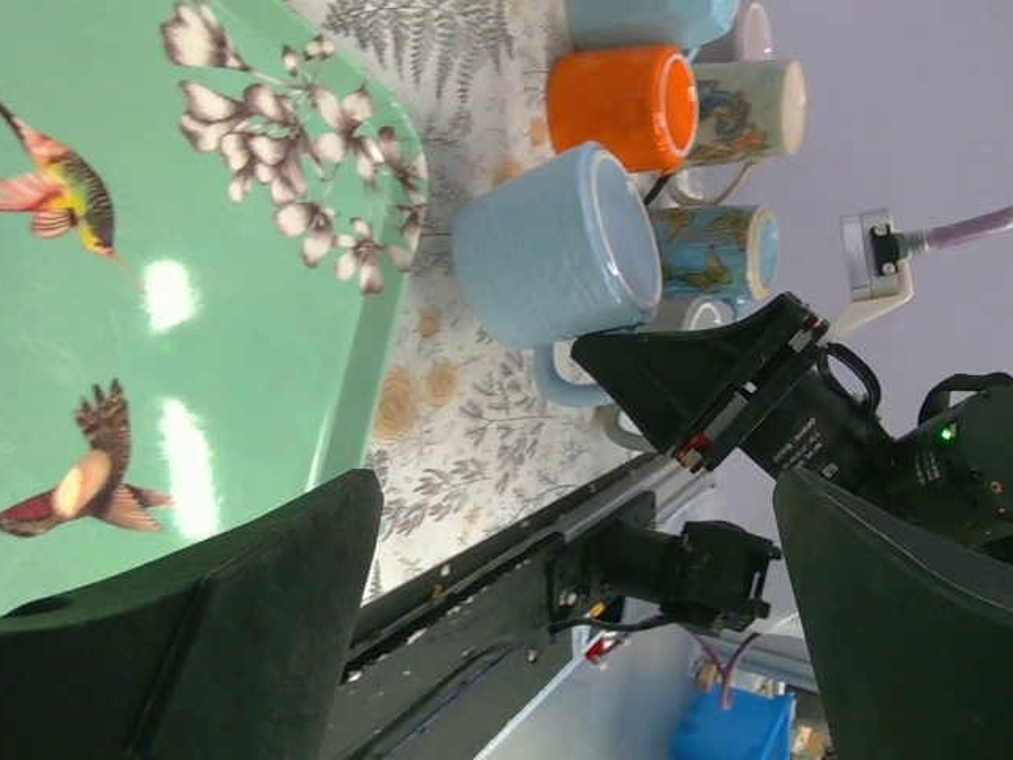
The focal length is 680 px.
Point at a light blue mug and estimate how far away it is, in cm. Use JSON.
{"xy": [556, 262], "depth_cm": 34.3}
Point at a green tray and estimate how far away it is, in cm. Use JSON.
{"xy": [239, 352], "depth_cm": 29.2}
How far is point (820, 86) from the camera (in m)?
0.76
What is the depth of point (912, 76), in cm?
71.5
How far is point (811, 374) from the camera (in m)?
0.33
